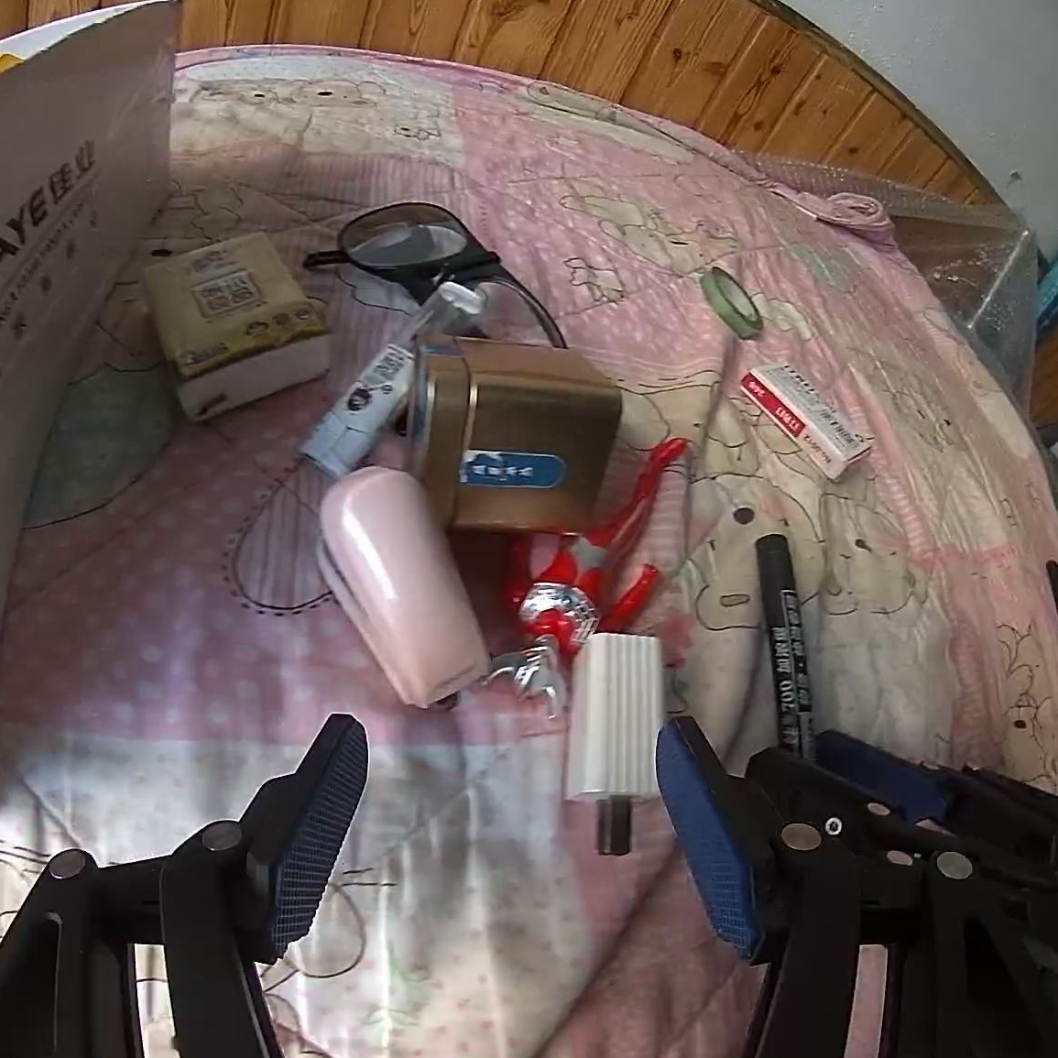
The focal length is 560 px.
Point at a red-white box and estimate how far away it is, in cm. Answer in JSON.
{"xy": [778, 388], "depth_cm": 24.8}
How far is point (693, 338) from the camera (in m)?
0.27
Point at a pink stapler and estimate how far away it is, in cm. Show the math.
Position in the image: (386, 562)
Edges: (347, 474), (448, 695)
Span in the image = sqrt((448 - 347)**2 + (695 - 474)**2) = 243 px
True span ~ 5.9 cm
Depth = focal length * true span / span in the image = 560 * 5.9 / 243 = 13.6 cm
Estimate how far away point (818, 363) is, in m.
0.31
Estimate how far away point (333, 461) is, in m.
0.17
